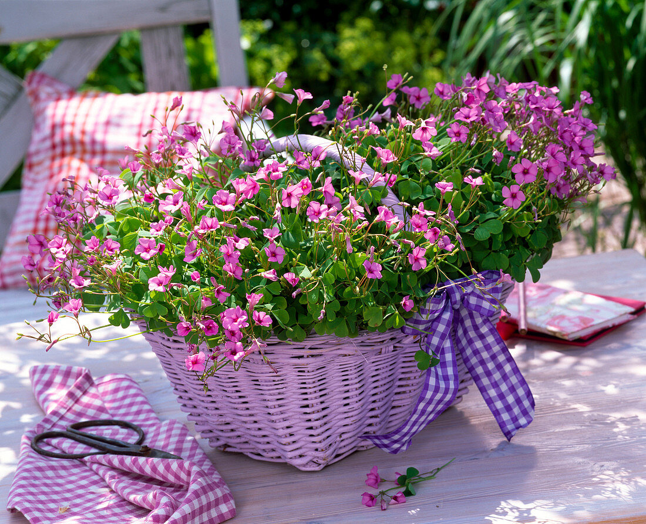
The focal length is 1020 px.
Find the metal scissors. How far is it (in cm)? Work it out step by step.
Location: (100, 441)
Edges: (32, 439), (180, 457)
Span in pixels = √((180 − 32)² + (457 − 439)²) = 149 px
True span ≈ 16.7 cm
Distance from the camera = focal length × true span ÷ span in pixels = 1020 × 16.7 ÷ 149 = 114.3 cm
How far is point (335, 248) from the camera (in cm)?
97.9
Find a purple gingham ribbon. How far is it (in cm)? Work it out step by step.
Location: (474, 357)
Edges: (404, 450), (483, 272)
Span in pixels = √((483 − 404)² + (450 − 272)²) = 195 px
True span ≈ 20.7 cm
Distance from the camera = focal length × true span ÷ span in pixels = 1020 × 20.7 ÷ 195 = 108.3 cm
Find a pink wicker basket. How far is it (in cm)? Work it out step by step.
Location: (302, 394)
Edges: (180, 402), (470, 381)
Span in pixels = √((470 − 180)² + (402 − 381)²) = 291 px
True span ≈ 30.2 cm
Distance from the camera = focal length × true span ÷ span in pixels = 1020 × 30.2 ÷ 291 = 105.9 cm
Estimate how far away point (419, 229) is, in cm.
98.4
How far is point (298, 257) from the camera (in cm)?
99.2
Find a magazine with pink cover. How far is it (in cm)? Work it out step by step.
Location: (567, 311)
Edges: (505, 305), (632, 318)
Span in pixels = √((632 − 505)² + (318 − 305)²) = 128 px
True span ≈ 16.8 cm
Distance from the camera = focal length × true span ÷ span in pixels = 1020 × 16.8 ÷ 128 = 133.9 cm
